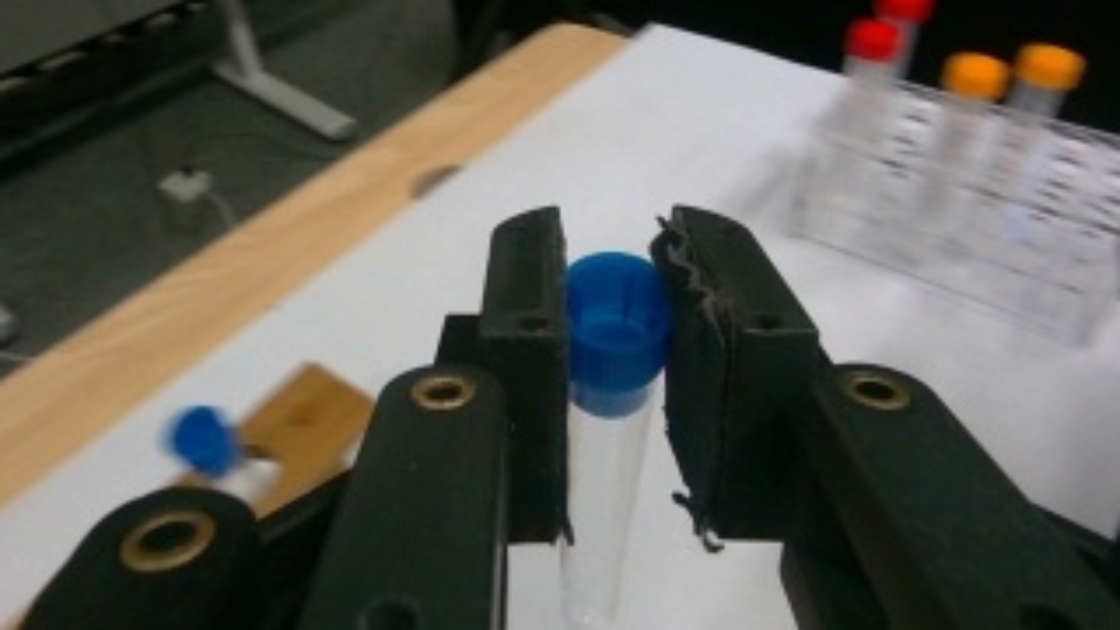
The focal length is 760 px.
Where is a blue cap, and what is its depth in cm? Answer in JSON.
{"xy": [617, 292], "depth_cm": 9.9}
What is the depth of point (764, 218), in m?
0.449
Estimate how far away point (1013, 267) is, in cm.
39.0
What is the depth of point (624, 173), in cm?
48.8
